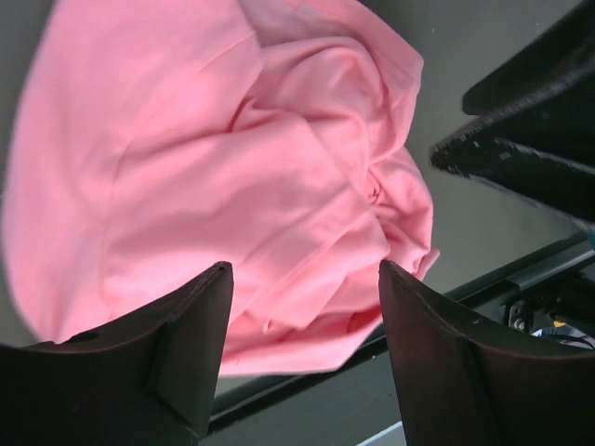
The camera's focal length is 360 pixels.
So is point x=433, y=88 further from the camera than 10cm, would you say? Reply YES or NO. YES.
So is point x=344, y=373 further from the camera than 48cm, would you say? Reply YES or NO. NO.
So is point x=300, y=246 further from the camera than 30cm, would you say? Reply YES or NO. NO.
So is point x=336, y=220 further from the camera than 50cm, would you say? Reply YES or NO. NO.
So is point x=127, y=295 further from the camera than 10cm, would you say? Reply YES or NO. YES.
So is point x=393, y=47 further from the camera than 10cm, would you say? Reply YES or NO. YES.
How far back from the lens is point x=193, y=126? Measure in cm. 22.7
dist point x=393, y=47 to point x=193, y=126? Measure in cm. 14.0
